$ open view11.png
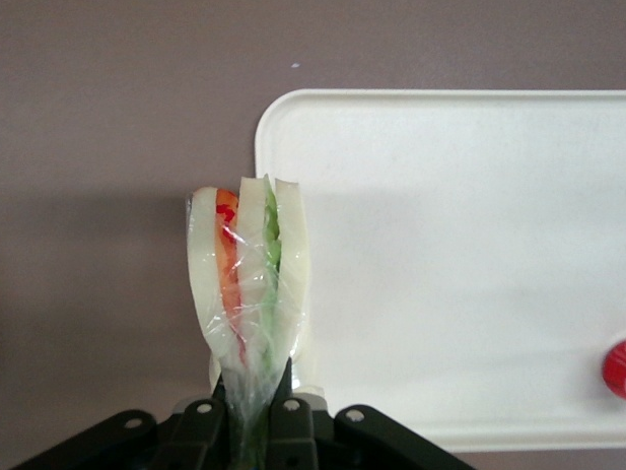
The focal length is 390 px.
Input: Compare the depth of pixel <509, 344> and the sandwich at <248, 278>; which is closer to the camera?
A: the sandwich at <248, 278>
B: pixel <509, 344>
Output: A: the sandwich at <248, 278>
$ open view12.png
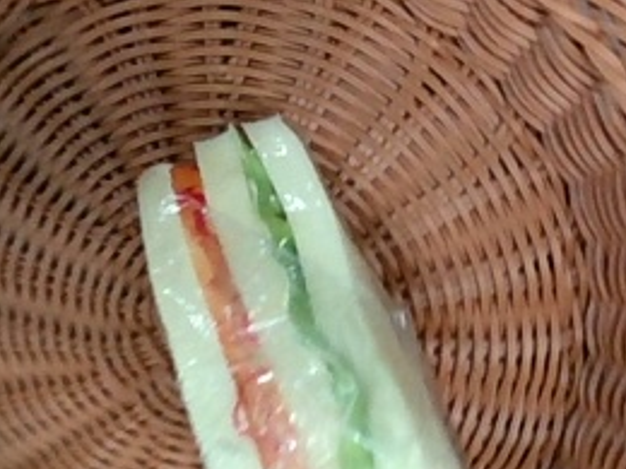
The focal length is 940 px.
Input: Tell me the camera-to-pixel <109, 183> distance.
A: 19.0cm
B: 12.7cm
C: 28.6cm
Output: C: 28.6cm
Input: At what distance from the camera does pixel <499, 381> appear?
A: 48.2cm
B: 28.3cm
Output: B: 28.3cm
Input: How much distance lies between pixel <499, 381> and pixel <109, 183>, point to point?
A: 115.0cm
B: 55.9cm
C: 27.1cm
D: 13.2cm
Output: D: 13.2cm
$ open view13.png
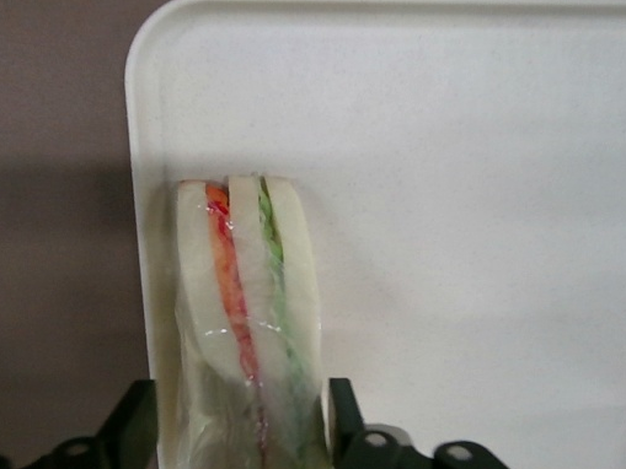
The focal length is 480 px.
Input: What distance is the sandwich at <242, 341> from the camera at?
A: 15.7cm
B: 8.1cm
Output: A: 15.7cm
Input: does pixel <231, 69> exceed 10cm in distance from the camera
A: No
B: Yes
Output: B: Yes
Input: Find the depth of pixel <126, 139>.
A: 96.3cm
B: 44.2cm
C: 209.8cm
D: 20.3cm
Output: D: 20.3cm
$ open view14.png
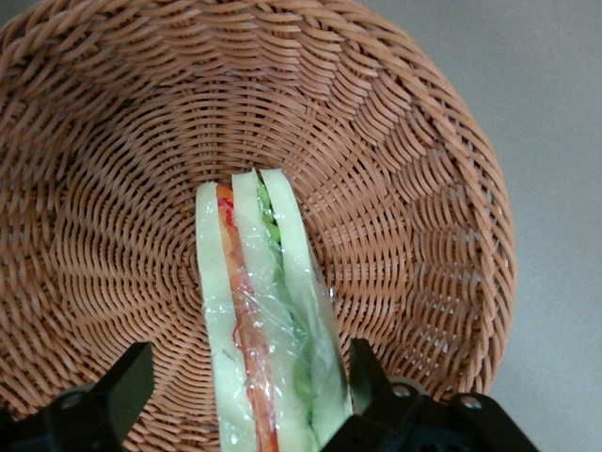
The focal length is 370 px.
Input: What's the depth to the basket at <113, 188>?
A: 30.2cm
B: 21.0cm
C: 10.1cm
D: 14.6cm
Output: B: 21.0cm
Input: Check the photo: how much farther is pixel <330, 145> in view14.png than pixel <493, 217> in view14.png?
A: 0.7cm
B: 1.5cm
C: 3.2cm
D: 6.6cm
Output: C: 3.2cm
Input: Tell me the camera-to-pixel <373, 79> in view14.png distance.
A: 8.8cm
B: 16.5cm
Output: B: 16.5cm
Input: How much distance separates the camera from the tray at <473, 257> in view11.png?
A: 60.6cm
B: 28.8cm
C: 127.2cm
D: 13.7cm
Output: B: 28.8cm
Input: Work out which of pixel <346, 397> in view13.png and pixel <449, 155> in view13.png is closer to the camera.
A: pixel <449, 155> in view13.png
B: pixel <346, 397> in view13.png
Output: B: pixel <346, 397> in view13.png
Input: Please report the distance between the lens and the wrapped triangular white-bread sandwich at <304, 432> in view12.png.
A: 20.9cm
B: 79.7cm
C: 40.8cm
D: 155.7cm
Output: A: 20.9cm
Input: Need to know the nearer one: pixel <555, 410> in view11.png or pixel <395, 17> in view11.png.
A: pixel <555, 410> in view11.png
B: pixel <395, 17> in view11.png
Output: B: pixel <395, 17> in view11.png
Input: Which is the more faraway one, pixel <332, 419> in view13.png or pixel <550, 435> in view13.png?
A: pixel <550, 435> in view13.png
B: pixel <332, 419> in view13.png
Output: A: pixel <550, 435> in view13.png
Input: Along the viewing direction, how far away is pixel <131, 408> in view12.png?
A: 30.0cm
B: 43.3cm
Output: A: 30.0cm
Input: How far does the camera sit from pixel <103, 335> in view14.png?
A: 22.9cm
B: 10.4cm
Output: A: 22.9cm
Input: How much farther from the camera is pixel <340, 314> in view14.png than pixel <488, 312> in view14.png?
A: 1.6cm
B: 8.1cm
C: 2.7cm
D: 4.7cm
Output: D: 4.7cm
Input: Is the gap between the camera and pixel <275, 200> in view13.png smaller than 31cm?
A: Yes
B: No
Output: A: Yes
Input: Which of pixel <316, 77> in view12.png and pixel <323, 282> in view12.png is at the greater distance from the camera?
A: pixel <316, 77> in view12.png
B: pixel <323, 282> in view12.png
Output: A: pixel <316, 77> in view12.png
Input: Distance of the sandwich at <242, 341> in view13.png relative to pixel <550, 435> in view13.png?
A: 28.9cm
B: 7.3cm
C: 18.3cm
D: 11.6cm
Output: C: 18.3cm
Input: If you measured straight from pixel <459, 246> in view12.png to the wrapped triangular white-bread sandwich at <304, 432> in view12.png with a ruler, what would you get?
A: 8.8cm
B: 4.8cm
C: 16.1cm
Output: A: 8.8cm
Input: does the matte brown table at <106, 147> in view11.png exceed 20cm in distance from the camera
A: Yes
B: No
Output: A: Yes
